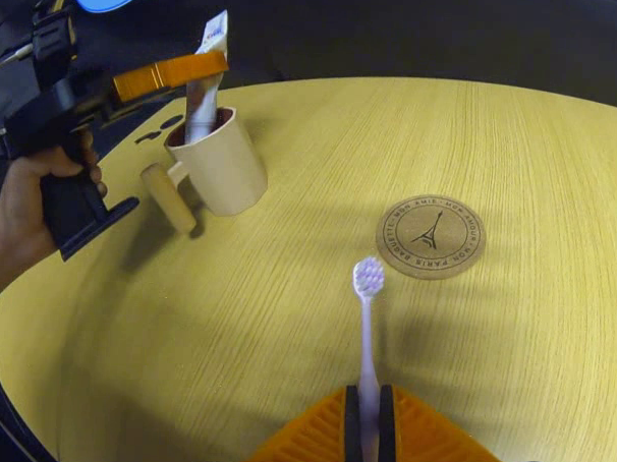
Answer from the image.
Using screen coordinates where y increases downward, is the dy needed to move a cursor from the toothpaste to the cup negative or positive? Positive
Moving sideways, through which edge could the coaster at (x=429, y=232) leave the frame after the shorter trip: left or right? Right
